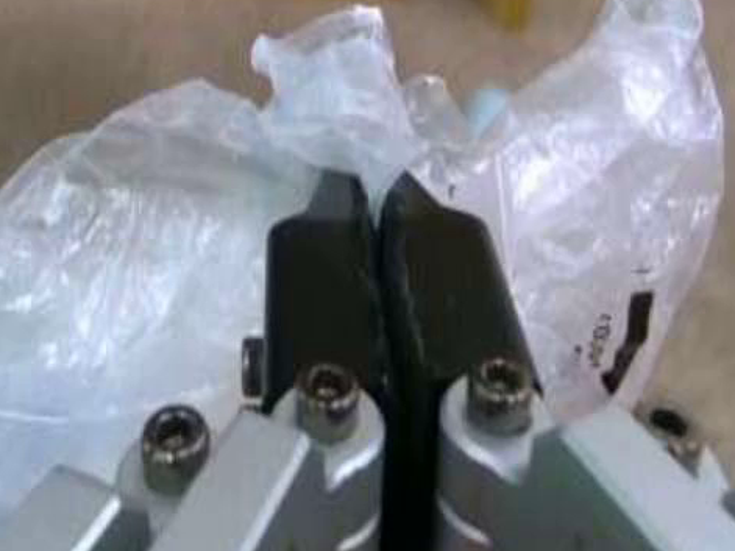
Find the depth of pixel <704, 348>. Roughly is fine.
0.41 meters
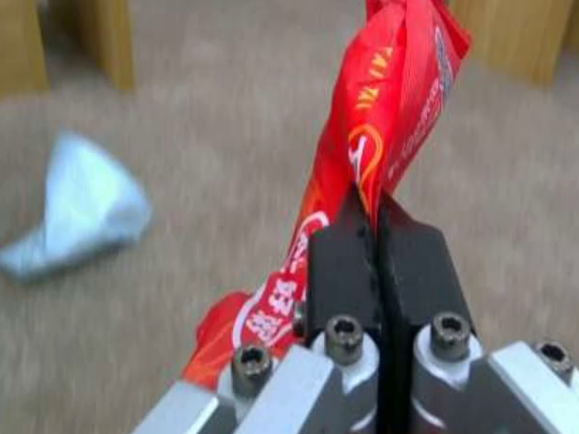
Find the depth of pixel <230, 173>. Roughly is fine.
0.54 meters
